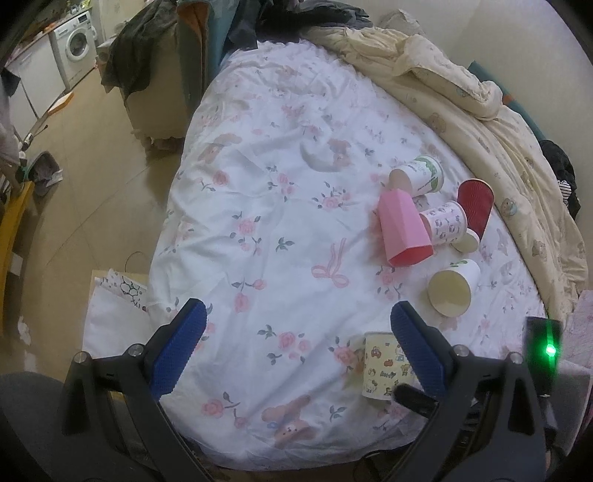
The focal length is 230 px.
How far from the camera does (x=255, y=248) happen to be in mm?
249

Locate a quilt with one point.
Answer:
(482, 122)

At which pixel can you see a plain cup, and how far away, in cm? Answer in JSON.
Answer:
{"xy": [454, 291], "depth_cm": 24.8}

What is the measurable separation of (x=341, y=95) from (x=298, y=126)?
0.621ft

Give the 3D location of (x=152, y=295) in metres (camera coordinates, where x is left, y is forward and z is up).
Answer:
(0.155, 0.201, -0.061)

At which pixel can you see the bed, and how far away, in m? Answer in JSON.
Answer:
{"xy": [282, 230], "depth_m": 0.273}

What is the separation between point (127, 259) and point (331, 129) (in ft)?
2.523

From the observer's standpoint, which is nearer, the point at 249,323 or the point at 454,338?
the point at 249,323

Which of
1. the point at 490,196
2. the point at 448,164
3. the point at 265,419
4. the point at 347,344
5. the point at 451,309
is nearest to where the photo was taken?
the point at 265,419

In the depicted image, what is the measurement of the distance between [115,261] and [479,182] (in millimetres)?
1072

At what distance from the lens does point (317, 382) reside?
0.200 m

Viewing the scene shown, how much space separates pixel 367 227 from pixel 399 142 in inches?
10.09

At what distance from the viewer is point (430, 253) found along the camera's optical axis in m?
0.265

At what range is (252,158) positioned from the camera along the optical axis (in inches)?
11.21

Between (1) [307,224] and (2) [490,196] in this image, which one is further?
(2) [490,196]

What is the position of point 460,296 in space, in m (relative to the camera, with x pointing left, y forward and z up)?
(-0.215, 0.240, -0.078)

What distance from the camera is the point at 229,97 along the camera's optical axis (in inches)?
13.62

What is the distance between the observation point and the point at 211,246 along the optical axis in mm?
220

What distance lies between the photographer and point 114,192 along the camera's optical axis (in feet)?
2.388

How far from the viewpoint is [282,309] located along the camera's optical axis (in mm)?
230
